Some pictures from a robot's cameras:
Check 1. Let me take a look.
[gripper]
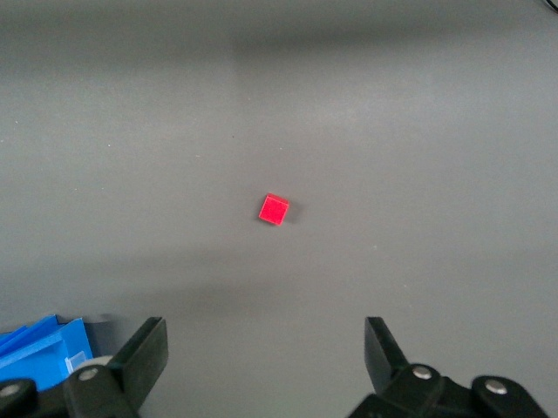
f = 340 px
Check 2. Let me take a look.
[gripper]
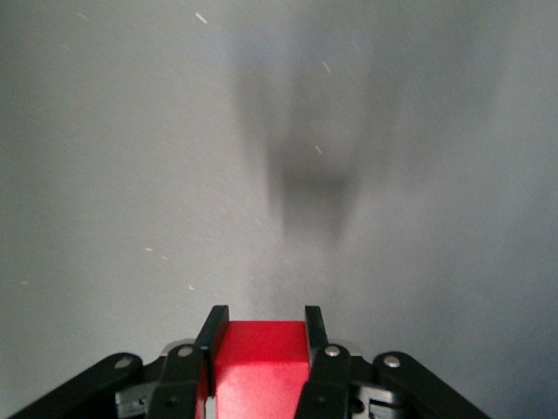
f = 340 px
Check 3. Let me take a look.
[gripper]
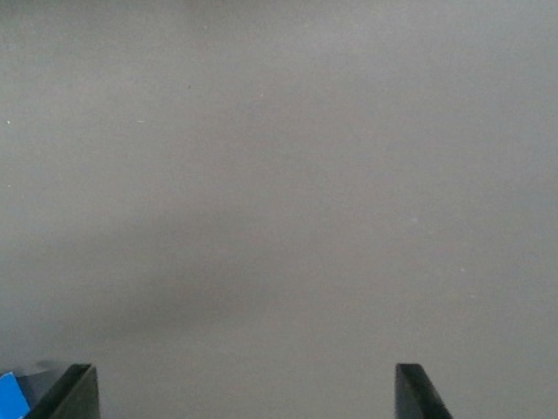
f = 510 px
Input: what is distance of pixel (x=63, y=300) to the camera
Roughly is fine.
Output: Approx. 585 mm
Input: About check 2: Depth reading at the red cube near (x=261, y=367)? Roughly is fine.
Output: Approx. 118 mm
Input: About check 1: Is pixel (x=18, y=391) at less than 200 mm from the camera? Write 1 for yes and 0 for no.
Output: 1
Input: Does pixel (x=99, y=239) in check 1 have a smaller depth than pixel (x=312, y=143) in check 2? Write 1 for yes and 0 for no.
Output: 0
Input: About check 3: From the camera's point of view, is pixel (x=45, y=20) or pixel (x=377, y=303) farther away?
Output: Pixel (x=377, y=303)
